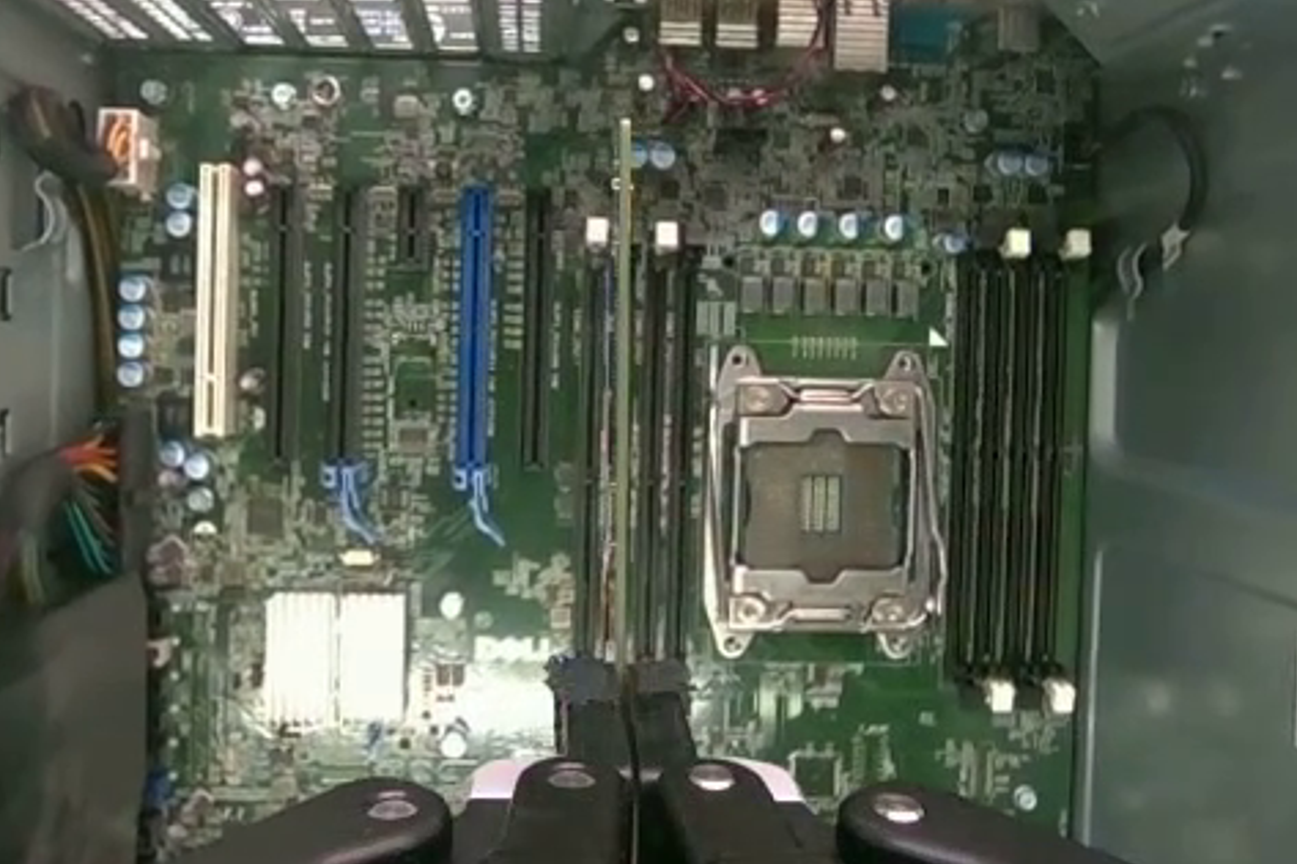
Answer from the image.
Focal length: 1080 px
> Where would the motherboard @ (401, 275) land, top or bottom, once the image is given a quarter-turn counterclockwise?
bottom
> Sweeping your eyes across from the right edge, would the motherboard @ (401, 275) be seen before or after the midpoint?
after
